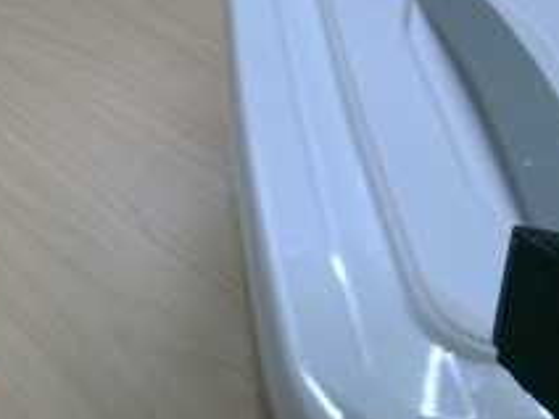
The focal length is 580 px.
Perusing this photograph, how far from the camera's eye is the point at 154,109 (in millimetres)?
351

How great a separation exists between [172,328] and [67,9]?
26.3cm

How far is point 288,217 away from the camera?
6.08 inches

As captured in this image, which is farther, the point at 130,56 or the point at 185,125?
the point at 130,56

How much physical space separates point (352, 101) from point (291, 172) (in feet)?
0.14

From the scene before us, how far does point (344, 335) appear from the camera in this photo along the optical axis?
0.14 meters

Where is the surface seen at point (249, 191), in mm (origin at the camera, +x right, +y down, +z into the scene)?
(-9, -5, 161)

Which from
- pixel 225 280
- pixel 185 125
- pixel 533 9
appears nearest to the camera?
pixel 533 9

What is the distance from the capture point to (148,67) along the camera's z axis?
1.227ft

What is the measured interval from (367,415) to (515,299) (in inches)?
1.91

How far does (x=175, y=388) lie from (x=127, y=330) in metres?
0.04

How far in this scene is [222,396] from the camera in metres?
0.25

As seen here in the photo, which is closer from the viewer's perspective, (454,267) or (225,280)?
(454,267)

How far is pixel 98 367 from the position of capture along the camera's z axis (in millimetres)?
247

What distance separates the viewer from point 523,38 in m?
0.23

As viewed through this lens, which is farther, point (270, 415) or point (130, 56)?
point (130, 56)

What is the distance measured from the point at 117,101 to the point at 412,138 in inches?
8.59

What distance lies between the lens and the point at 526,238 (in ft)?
0.30

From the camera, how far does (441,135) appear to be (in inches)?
7.69

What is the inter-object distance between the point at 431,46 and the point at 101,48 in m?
0.24

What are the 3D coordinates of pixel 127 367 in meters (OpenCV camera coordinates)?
(-0.068, 0.071, 0.250)

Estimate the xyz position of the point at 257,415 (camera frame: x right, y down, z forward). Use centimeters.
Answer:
(-1.0, 8.9, 24.9)

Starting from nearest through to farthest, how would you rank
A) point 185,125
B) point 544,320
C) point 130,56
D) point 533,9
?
point 544,320, point 533,9, point 185,125, point 130,56
